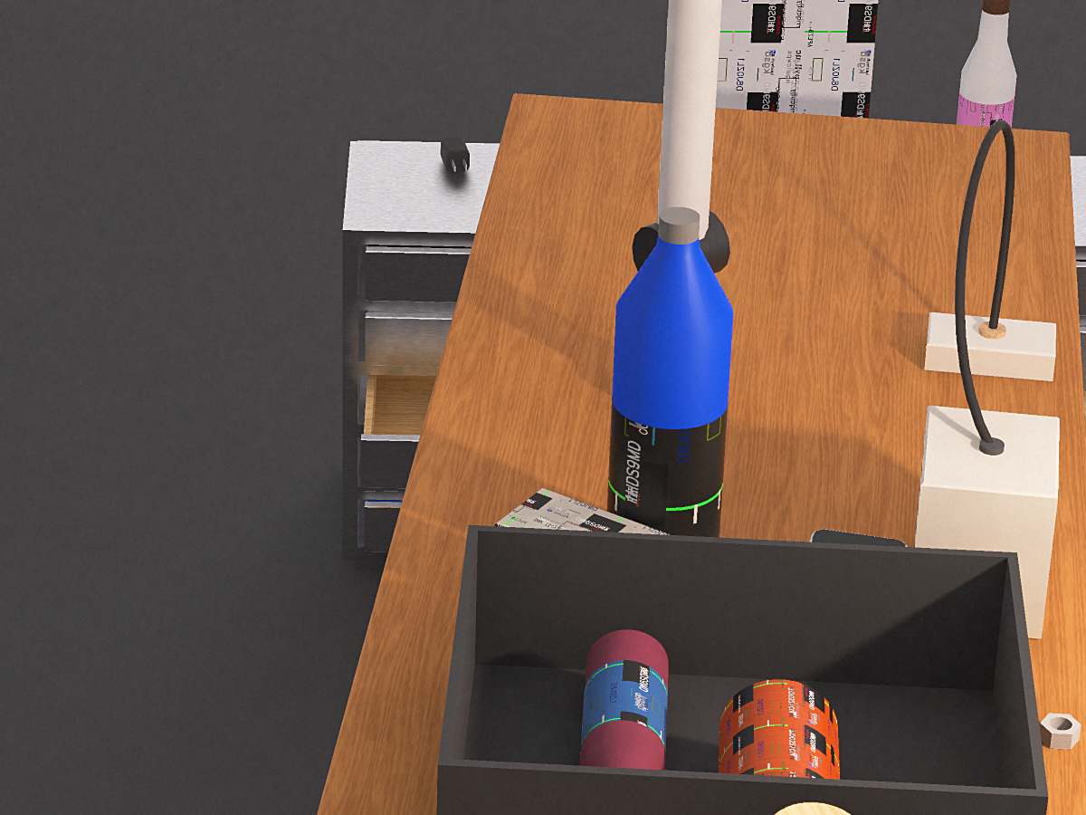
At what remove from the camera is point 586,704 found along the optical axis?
2.500 m

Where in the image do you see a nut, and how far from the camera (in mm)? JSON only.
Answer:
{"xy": [1060, 731], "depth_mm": 2543}

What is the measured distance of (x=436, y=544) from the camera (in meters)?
2.764

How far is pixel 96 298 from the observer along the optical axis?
4.497 m

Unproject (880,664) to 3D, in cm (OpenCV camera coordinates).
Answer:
(25.0, 19.0, 259.7)

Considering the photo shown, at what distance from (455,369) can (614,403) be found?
1.260 ft

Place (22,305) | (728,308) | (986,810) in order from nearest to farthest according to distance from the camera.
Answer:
(986,810)
(728,308)
(22,305)

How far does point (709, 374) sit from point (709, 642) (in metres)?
0.199

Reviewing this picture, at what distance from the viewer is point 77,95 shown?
5027 mm

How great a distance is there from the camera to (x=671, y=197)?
286.1 cm

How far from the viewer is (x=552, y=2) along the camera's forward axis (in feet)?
17.608

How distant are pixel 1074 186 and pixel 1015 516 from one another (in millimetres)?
1354

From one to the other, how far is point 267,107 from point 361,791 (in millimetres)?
2640

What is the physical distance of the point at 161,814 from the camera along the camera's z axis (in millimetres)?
3548

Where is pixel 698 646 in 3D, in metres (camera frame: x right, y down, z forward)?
(0.115, 0.176, 2.597)

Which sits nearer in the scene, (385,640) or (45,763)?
(385,640)

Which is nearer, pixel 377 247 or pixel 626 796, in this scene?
pixel 626 796

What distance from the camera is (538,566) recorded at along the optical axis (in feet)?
8.431
